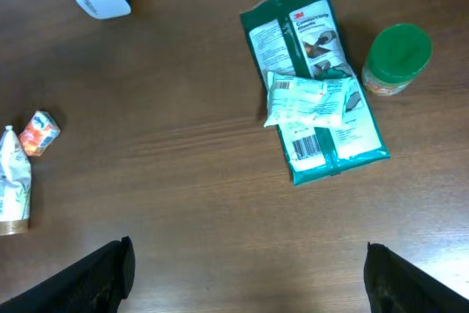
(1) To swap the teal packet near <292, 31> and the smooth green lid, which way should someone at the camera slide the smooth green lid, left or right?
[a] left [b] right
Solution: a
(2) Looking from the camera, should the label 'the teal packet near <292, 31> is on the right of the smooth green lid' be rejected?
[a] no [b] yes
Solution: b
